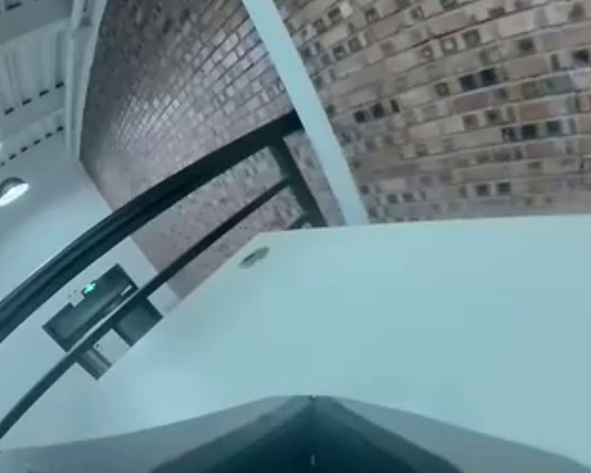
The scene depth at the spot at pixel 322,35 is 924 millimeters.
Of the spot at pixel 290,212 and the spot at pixel 305,207, nearest the camera position is the spot at pixel 305,207.
From the viewpoint, the spot at pixel 347,69 is farther than the spot at pixel 415,21 by approximately 236 millimeters.
Out of the spot at pixel 419,82 and the spot at pixel 322,258, the one further from the camera is the spot at pixel 419,82.
In the real scene, the spot at pixel 322,258 and the spot at pixel 305,207 are separated by 805 millimeters, point to point.
A string stretched from the spot at pixel 347,69 to the spot at pixel 322,35 would measure 156 millimeters.
